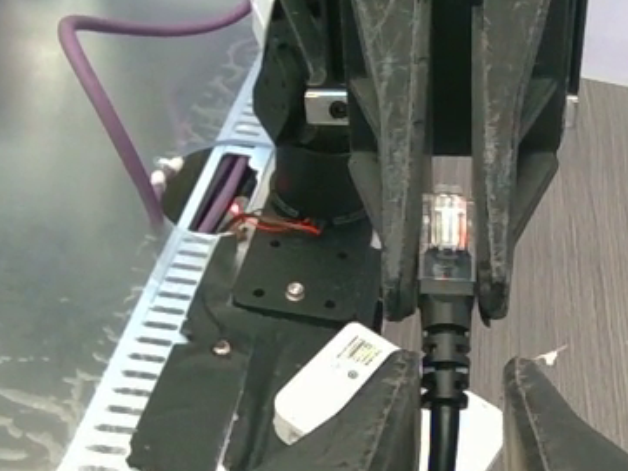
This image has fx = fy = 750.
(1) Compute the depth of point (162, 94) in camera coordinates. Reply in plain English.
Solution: 57.9 centimeters from the camera.
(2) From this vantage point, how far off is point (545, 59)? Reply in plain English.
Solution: Point (545, 59) sits about 18.6 centimeters away.
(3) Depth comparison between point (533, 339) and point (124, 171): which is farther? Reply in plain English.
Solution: Point (124, 171) sits farther back.
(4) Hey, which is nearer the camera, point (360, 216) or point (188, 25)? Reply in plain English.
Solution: Point (360, 216), it seems.
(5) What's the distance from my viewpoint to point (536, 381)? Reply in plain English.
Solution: Close to 11.8 centimeters.
